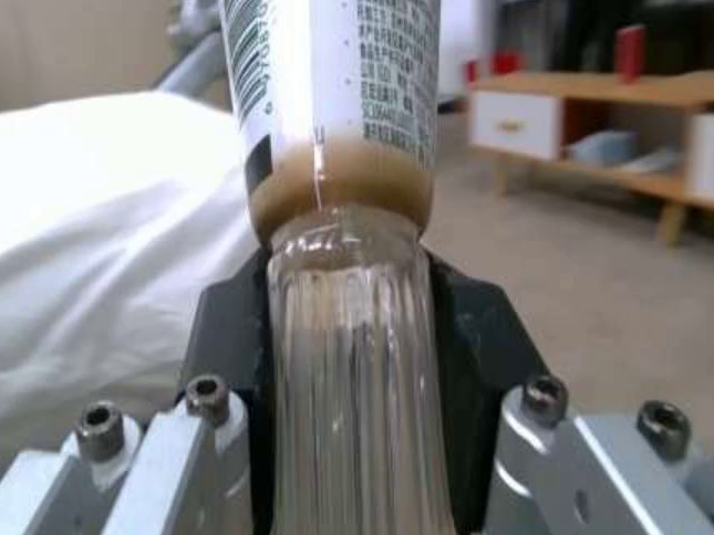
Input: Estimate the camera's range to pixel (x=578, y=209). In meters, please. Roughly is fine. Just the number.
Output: 2.20
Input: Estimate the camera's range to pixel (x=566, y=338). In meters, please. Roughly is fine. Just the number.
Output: 1.45
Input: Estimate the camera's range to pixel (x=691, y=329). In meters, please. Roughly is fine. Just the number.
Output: 1.44
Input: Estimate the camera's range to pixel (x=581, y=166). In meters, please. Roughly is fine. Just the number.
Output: 2.01
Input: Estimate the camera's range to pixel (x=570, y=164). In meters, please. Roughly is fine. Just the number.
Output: 2.05
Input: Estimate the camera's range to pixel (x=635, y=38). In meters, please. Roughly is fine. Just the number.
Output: 1.94
